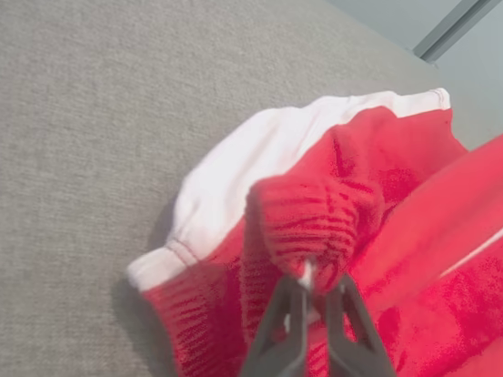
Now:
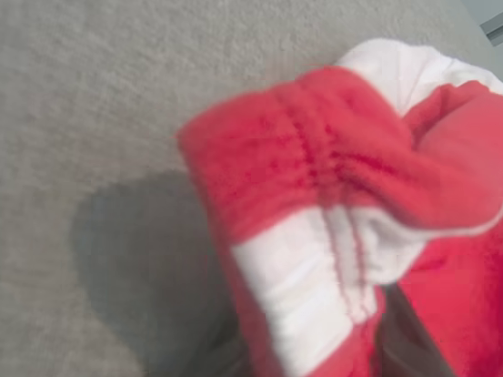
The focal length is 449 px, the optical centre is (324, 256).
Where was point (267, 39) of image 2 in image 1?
[168, 136]
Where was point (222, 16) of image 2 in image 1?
[129, 133]
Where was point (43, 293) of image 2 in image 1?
[37, 324]
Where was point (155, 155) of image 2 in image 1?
[94, 232]
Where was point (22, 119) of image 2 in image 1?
[9, 232]
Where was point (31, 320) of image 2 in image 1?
[32, 339]
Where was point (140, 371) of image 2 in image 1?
[106, 361]
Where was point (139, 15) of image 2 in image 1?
[70, 152]
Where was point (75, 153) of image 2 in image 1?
[43, 243]
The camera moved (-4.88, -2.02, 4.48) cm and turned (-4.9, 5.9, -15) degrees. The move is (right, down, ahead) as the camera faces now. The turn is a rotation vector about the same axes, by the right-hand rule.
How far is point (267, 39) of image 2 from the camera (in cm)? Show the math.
Match in image 1: (168, 136)
Lens distortion: small
Without the rotation = (168, 136) rotated by (4.9, -5.9, 15) degrees = (154, 43)
Parallax in x = 154 - 267 = -113 px
Pixels from centre = 154 - 324 = -170 px
Depth = (focal length * move right - pixels from centre * move ahead) / parallax = (449 * (-4.88) - (-170) * 4.48) / (-113) = (-2191.12 - (-761.6)) / (-113) = -1429.52 / (-113) = 12.7 cm
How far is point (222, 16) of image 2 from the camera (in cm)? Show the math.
Match in image 1: (129, 133)
Lens distortion: small
Without the rotation = (129, 133) rotated by (4.9, -5.9, 15) degrees = (112, 27)
Parallax in x = 112 - 222 = -110 px
Pixels from centre = 112 - 324 = -212 px
Depth = (focal length * move right - pixels from centre * move ahead) / parallax = (449 * (-4.88) - (-212) * 4.48) / (-110) = (-2191.12 - (-949.76)) / (-110) = -1241.36 / (-110) = 11.3 cm
